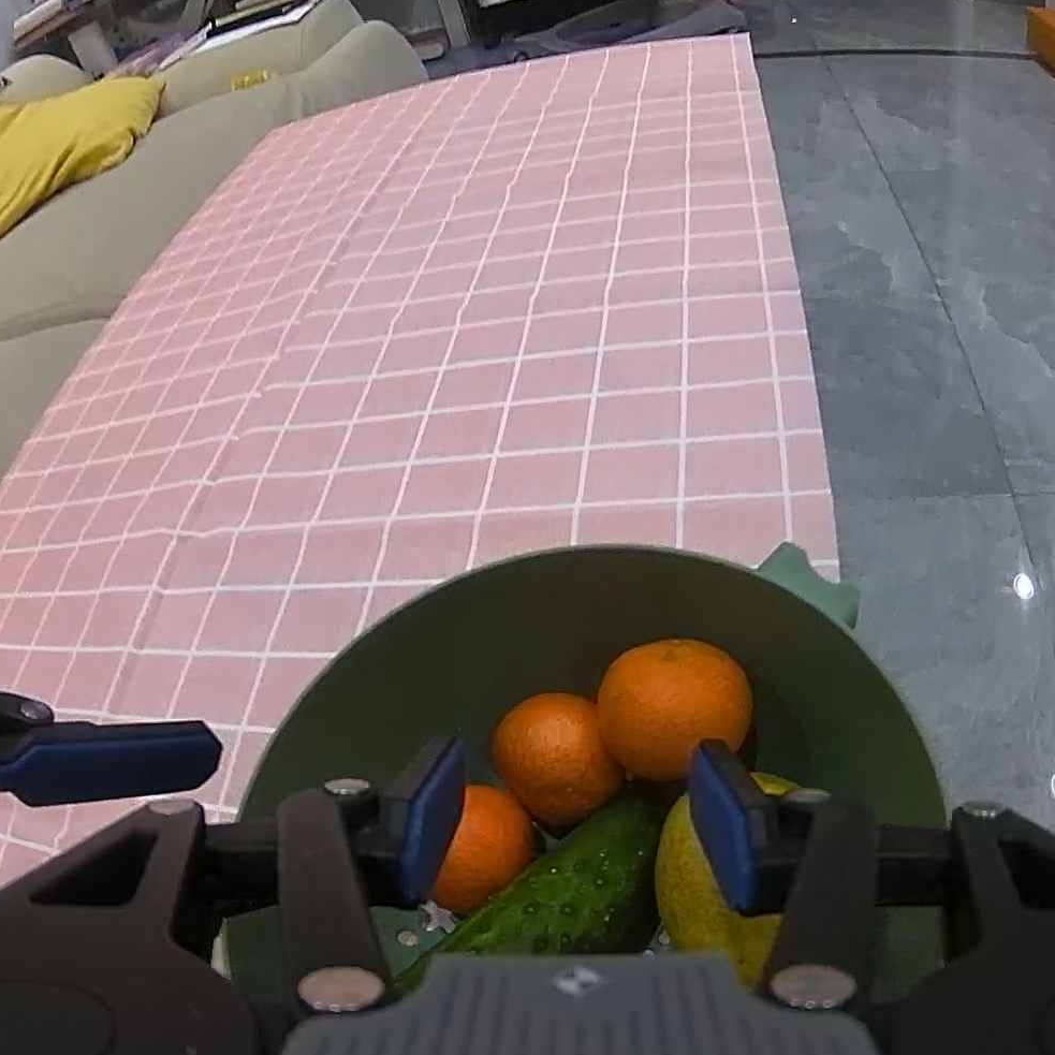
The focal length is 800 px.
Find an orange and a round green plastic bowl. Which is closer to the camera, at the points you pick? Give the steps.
Orange: pixel (672, 693), depth: about 23.0 cm
Round green plastic bowl: pixel (511, 630), depth: about 25.7 cm
Compare the depths: 23.0 < 25.7
Closer: orange
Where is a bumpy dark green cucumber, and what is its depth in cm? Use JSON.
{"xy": [588, 896], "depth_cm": 21.1}
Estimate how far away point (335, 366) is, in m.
0.482
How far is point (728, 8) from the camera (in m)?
1.759
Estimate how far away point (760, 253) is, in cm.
46.3
